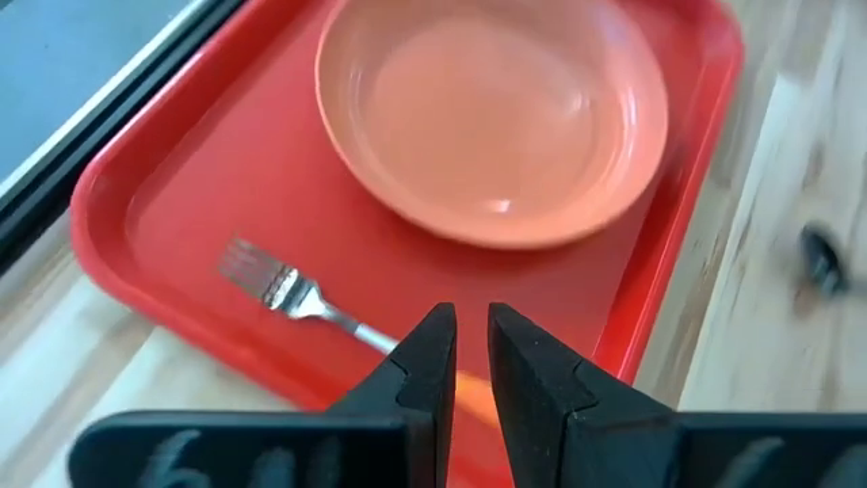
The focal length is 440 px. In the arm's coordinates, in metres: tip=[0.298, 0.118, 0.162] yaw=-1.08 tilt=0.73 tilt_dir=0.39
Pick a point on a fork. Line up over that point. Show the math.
Fork: at (293, 288)
Where the gripper would land: (429, 381)
Gap right in the picture: about -0.086 m
Gap up in the picture: about 0.055 m
Picture right, in the arm's axes = (cos(yaw), sin(yaw)) = (cos(-1.08), sin(-1.08)) = (0.471, -0.882)
Picture up, in the arm's axes = (-sin(yaw), cos(yaw)) = (0.882, 0.471)
Move = gap right * picture right + gap up * picture up = -0.086 * (0.471, -0.882) + 0.055 * (0.882, 0.471) = (0.008, 0.102) m
Goal = tip + move = (0.298, 0.118) + (0.008, 0.102) = (0.306, 0.220) m
Distance to move = sqrt(0.008^2 + 0.102^2) = 0.102 m
Lined up before moving (within 0.02 m)? 0.102 >= 0.02, so no
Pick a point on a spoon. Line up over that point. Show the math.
Spoon: at (822, 258)
Where the gripper would land: (429, 381)
Gap right in the picture: about 0.295 m
Gap up in the picture: about 0.090 m
Picture right, in the arm's axes = (cos(yaw), sin(yaw)) = (cos(-1.08), sin(-1.08)) = (0.471, -0.882)
Picture up, in the arm's axes = (-sin(yaw), cos(yaw)) = (0.882, 0.471)
Move = gap right * picture right + gap up * picture up = 0.295 * (0.471, -0.882) + 0.090 * (0.882, 0.471) = (0.218, -0.218) m
Goal = tip + move = (0.298, 0.118) + (0.218, -0.218) = (0.516, -0.100) m
Distance to move = sqrt(0.218^2 + (-0.218)^2) = 0.308 m
Lined up before moving (within 0.02 m)? 0.308 >= 0.02, so no
